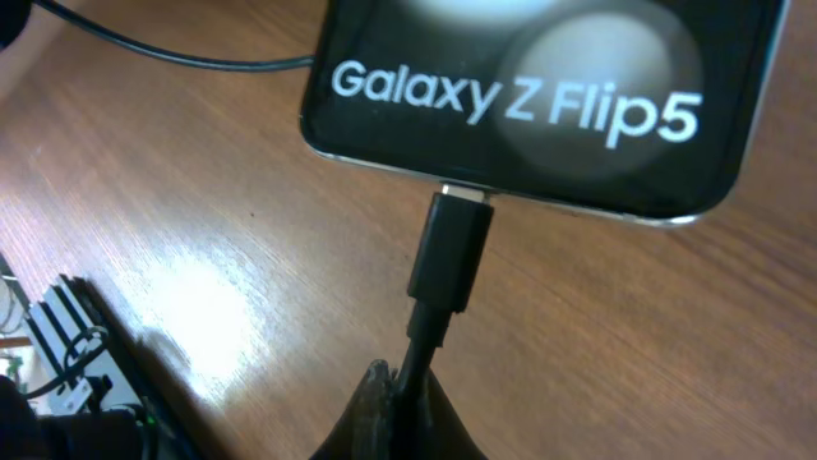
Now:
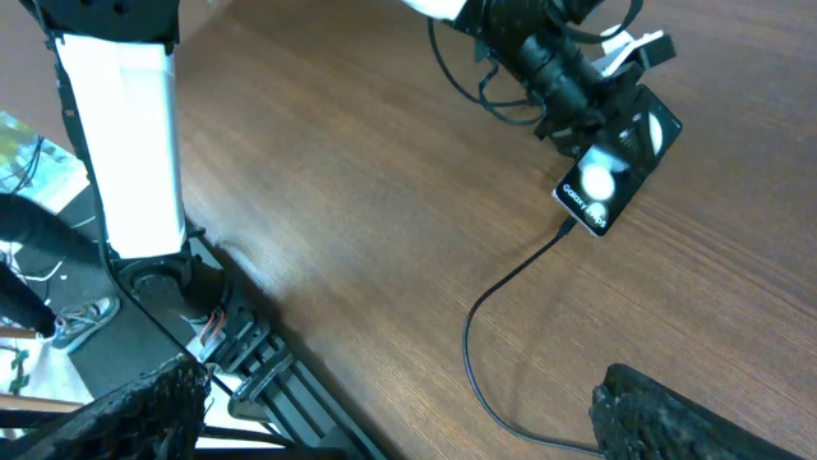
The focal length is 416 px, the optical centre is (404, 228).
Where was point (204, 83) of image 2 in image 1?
[113, 71]
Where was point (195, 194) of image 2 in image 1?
[108, 254]
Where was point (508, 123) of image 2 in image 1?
hidden
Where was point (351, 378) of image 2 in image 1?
out of view
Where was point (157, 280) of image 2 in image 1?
moved
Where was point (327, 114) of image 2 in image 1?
[286, 119]
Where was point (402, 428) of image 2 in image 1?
out of view
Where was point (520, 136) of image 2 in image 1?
hidden
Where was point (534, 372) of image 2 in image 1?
out of view
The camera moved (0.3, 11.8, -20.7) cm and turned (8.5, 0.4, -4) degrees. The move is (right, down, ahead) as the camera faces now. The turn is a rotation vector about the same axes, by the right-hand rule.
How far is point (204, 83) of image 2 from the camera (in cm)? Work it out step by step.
In image 1: (113, 71)
Lens distortion: small
Corrected for the turn = (113, 71) rotated by (-8.5, -0.4, 4) degrees = (131, 119)
Disparity in x = 131 - 204 = -73 px
Pixels from centre = 131 - 404 = -273 px
Depth = (focal length · move right - pixels from centre · move ahead) / disparity = (416 · 0.3 - (-273) · (-20.7)) / (-73) = (124.8 - 5651.1) / (-73) = -5526.3 / (-73) = 75.7 cm
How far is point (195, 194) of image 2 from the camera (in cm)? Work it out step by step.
In image 1: (108, 254)
Lens distortion: small
Corrected for the turn = (108, 254) rotated by (-8.5, -0.4, 4) degrees = (95, 296)
Disparity in y = 296 - 194 = 102 px
Pixels from centre = 296 - 228 = 68 px
Depth = (focal length · move down - pixels from centre · move ahead) / disparity = (416 · 11.8 - 68 · (-20.7)) / 102 = (4908.8 - (-1407.6)) / 102 = 6316.4 / 102 = 61.9 cm
